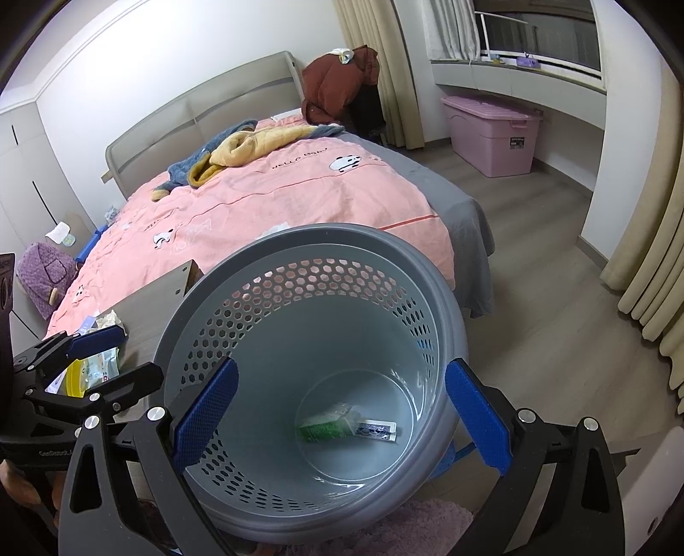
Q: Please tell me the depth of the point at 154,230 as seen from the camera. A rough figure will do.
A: Looks like 0.7 m.
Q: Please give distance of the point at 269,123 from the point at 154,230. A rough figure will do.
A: I get 1.2 m.
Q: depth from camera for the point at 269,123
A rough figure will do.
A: Somewhere near 1.5 m.
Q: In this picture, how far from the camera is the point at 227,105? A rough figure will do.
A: About 1.6 m.
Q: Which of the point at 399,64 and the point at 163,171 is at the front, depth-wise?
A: The point at 399,64 sits closer.
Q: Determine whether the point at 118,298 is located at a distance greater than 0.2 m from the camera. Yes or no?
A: Yes.
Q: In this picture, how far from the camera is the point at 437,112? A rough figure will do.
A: Depth: 1.7 m.
